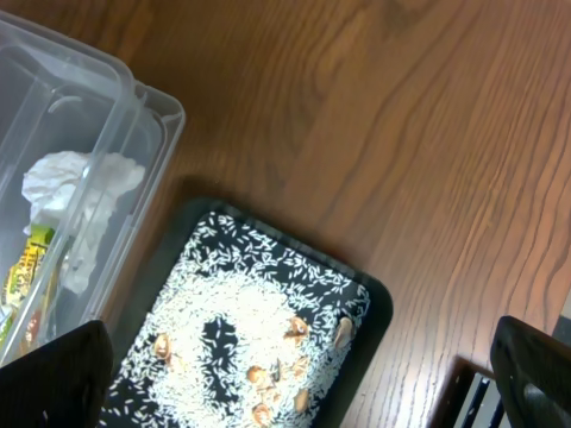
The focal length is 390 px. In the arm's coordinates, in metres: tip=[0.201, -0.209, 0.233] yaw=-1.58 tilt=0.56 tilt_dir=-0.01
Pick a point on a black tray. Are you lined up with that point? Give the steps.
Black tray: pixel (156, 271)
Spot straight below the gripper: (294, 289)
Error right in the image ≈ -0.120 m
Error up in the image ≈ 0.014 m
Image right, in the arm's axes = (cos(yaw), sin(yaw)) = (cos(-1.58), sin(-1.58)) = (-0.009, -1.000)
Image up, in the arm's axes = (-sin(yaw), cos(yaw)) = (1.000, -0.009)
Move = error right × image right + error up × image up = -0.120 × (-0.009, -1.000) + 0.014 × (1.000, -0.009) = (0.015, 0.120) m
New position = tip + move = (0.201, -0.209) + (0.015, 0.120) = (0.216, -0.089) m
Distance to move = √(0.015² + 0.120²) = 0.121 m
Lined up (within 0.02 m)? 0.121 ≥ 0.02, so no
